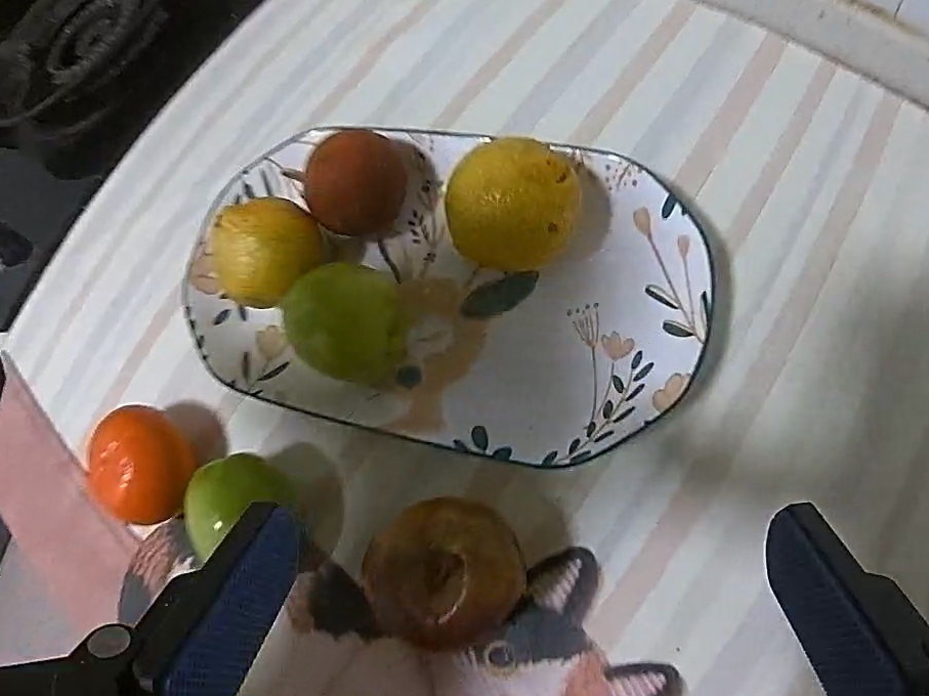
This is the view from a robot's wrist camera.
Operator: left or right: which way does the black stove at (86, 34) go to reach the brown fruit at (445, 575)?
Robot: Right.
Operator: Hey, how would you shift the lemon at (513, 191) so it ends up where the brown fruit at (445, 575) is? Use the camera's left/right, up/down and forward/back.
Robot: Left 1.0 inches / down 5.9 inches / back 1.4 inches.
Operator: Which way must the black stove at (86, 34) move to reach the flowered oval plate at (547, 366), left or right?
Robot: Right.
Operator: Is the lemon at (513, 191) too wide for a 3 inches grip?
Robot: No.
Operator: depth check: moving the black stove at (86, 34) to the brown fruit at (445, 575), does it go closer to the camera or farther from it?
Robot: Closer.
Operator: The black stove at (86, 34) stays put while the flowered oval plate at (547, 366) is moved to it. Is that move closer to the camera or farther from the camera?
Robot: Farther.
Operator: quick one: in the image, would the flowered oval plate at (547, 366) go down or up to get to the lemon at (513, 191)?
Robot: Up.
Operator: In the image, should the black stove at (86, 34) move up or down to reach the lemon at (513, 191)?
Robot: Down.
